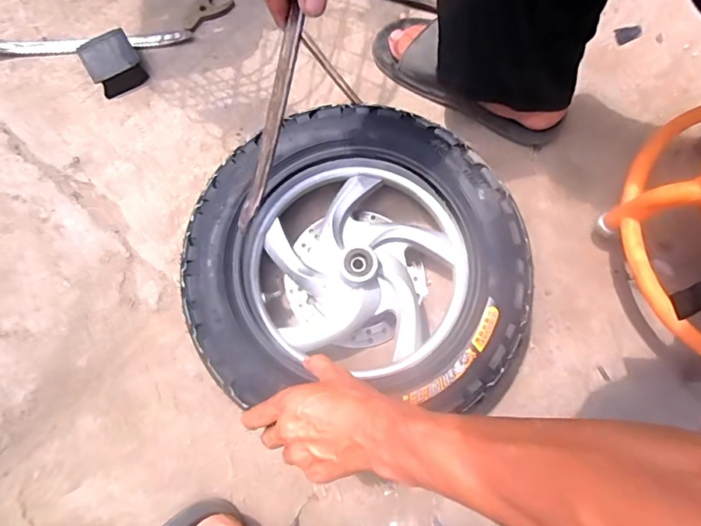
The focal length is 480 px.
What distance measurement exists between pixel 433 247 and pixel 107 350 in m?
0.42

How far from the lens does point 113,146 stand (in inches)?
25.41

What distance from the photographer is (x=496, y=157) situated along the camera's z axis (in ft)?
2.23

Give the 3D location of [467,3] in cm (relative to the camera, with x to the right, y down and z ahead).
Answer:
(11.5, -25.6, 47.6)

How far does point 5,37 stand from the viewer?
66.8 cm

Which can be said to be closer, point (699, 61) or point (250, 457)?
point (250, 457)

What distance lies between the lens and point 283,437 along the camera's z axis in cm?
43.1

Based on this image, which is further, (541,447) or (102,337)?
(102,337)

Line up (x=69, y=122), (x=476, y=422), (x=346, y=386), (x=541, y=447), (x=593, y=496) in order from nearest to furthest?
1. (x=593, y=496)
2. (x=541, y=447)
3. (x=476, y=422)
4. (x=346, y=386)
5. (x=69, y=122)

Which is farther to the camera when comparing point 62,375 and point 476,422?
point 62,375

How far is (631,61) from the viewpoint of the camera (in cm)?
71.0

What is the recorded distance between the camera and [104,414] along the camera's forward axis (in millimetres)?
574

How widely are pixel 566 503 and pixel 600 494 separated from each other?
0.02 metres

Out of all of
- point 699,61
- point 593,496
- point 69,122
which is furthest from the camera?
point 699,61

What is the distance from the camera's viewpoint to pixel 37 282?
601 millimetres

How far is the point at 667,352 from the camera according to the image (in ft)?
2.01

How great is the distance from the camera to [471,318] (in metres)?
0.52

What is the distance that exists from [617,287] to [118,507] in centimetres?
67.1

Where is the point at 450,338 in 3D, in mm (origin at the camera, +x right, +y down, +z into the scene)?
(109, 82, 529)

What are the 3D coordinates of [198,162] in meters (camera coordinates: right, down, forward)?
(-0.204, -0.136, 0.644)

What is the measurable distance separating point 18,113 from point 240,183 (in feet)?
1.19

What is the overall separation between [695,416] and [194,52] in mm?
799

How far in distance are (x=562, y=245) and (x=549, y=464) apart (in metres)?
0.39
